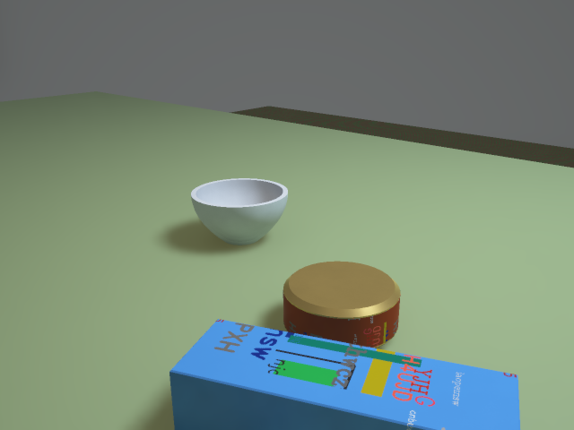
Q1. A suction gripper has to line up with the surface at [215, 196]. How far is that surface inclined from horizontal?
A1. 72 deg

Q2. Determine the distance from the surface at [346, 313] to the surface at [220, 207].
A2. 19.7 centimeters

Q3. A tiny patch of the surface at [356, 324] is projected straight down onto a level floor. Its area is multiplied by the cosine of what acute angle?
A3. 90 deg

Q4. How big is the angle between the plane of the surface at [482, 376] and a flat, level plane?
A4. 0 deg

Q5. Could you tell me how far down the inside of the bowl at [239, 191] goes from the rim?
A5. 4.3 centimeters

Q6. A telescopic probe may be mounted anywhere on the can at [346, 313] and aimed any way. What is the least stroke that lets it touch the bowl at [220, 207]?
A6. 10.5 centimeters

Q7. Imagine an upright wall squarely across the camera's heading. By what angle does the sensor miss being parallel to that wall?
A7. 20 deg

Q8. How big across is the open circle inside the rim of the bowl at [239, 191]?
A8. 8.8 centimeters

